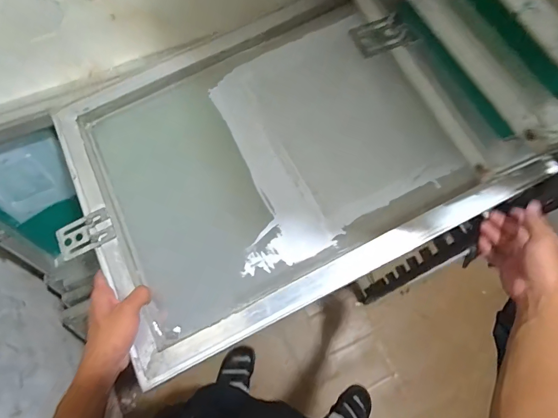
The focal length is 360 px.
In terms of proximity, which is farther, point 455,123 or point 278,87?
point 278,87

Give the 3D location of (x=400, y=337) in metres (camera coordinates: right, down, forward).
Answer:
(0.460, 0.484, 1.372)

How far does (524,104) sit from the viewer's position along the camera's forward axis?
14.13 inches

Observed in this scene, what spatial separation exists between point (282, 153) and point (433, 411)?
1.198m

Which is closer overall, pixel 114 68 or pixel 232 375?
pixel 114 68

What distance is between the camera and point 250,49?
24.57 inches

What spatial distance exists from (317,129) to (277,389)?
3.452 feet

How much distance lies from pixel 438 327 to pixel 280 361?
607 mm

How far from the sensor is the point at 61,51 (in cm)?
60.6

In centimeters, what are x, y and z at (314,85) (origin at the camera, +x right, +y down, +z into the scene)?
(6.1, -21.2, 61.6)

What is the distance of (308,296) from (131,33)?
53.7 centimetres

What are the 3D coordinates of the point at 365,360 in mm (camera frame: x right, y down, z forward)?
(321, 563, 1353)

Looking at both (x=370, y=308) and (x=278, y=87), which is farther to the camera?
(x=370, y=308)

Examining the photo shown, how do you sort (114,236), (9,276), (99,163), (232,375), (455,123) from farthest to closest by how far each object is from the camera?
1. (232,375)
2. (9,276)
3. (99,163)
4. (114,236)
5. (455,123)

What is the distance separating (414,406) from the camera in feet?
4.247

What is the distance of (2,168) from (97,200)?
0.318 m

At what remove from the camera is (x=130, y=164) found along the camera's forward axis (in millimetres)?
562

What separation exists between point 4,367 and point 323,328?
3.206 ft

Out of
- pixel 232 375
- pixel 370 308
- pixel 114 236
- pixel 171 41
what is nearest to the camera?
pixel 114 236

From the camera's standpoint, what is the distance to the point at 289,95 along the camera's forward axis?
0.608m

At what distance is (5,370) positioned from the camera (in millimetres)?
790

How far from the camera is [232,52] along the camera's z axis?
62.3 centimetres

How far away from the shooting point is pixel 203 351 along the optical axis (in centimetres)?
45.8
